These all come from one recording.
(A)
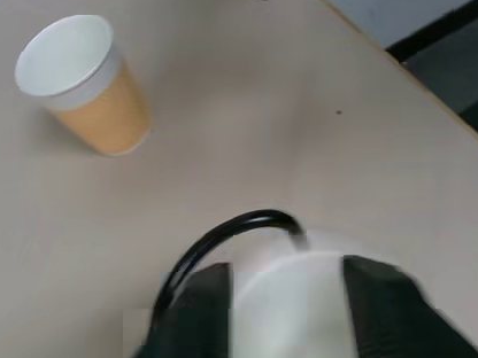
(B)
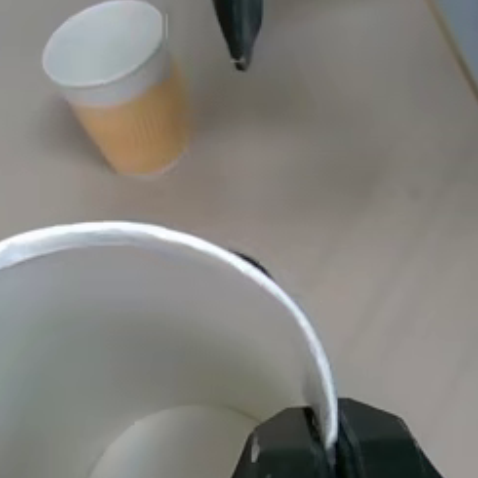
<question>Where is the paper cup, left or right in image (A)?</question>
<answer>Left</answer>
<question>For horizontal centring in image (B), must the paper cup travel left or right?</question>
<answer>Right</answer>
